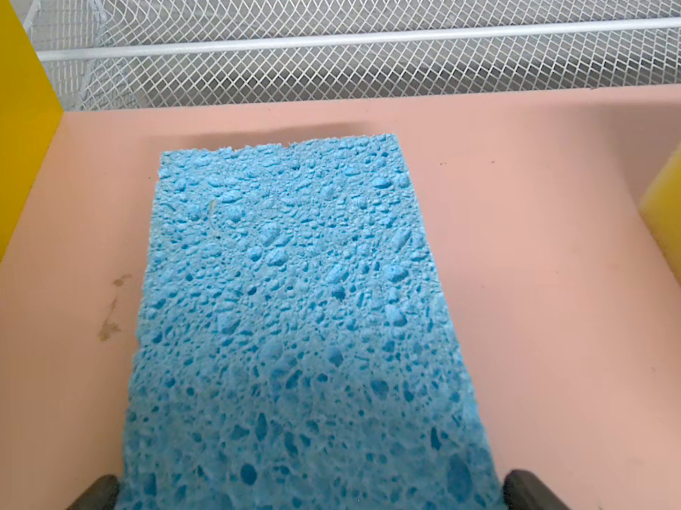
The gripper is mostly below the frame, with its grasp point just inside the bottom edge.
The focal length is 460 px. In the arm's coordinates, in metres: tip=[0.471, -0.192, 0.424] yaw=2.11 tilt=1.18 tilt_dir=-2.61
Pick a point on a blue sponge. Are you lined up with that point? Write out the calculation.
Blue sponge: pixel (299, 350)
Where the gripper would land if lowered straight down: (315, 506)
Gap right in the image ≈ -0.003 m
Gap up in the image ≈ 0.025 m
Image right, in the arm's axes = (cos(yaw), sin(yaw)) = (cos(2.11), sin(2.11)) = (-0.513, 0.858)
Image up, in the arm's axes = (-sin(yaw), cos(yaw)) = (-0.858, -0.513)
Move = gap right × image right + gap up × image up = -0.003 × (-0.513, 0.858) + 0.025 × (-0.858, -0.513) = (-0.020, -0.015) m
Goal = tip + move = (0.471, -0.192) + (-0.020, -0.015) = (0.451, -0.207) m
Distance to move = √((-0.020)² + (-0.015)²) = 0.025 m
Lined up (within 0.02 m)? 0.025 ≥ 0.02, so no
